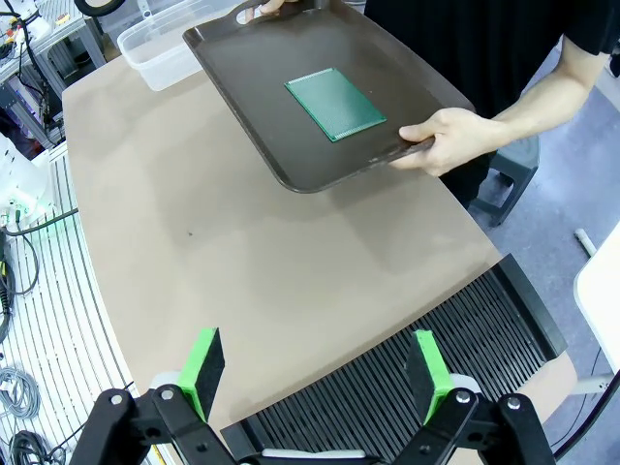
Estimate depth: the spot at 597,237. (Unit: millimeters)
1418 millimetres
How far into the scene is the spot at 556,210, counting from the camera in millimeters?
1483 millimetres
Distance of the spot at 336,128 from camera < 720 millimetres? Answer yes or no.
yes
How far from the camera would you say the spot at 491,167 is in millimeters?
1229 millimetres
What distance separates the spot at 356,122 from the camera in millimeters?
418 millimetres
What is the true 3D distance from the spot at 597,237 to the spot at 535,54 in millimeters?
1579 millimetres
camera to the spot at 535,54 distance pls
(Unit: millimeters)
408 millimetres
